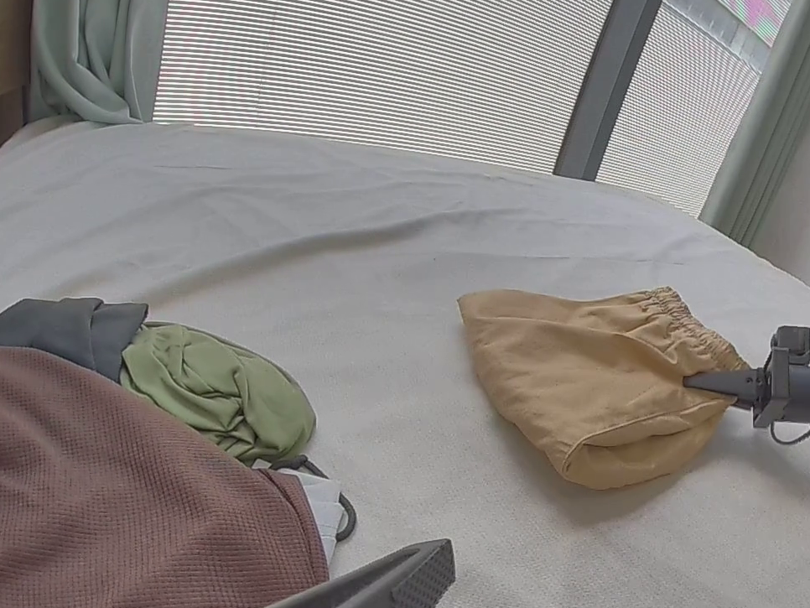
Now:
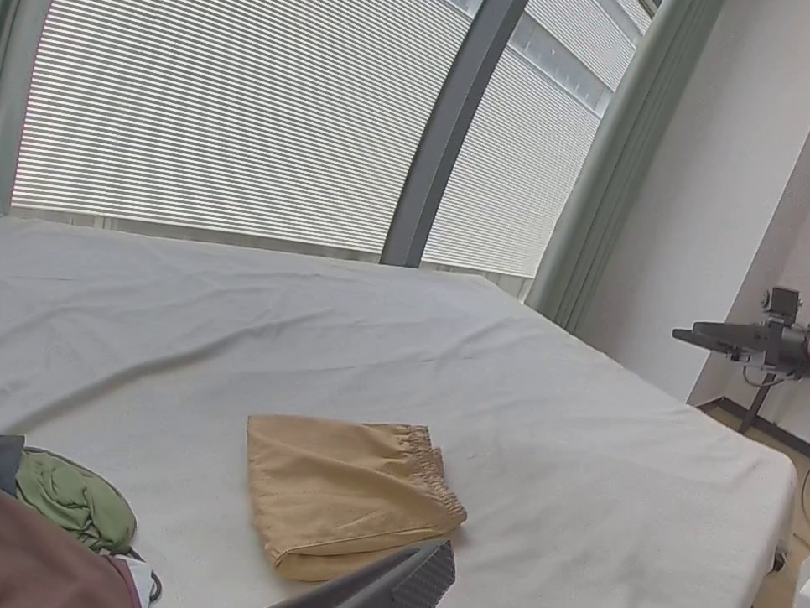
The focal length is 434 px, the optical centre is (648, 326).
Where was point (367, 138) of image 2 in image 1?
[542, 46]
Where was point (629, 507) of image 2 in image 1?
out of view
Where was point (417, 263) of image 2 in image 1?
[594, 184]
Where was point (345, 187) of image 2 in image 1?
[519, 97]
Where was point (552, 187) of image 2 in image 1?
[726, 106]
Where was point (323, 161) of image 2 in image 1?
[497, 68]
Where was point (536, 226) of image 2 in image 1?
[709, 148]
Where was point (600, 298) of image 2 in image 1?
[770, 228]
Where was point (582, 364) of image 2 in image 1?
[781, 285]
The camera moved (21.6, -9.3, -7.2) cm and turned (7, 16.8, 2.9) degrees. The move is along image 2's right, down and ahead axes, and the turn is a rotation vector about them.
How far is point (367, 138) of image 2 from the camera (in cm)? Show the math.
In image 1: (542, 46)
Lens distortion: too large to triangulate
Depth ≈ 126.0 cm
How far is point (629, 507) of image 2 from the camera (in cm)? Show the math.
In image 1: out of view, so can't triangulate
Depth ≈ 71.3 cm
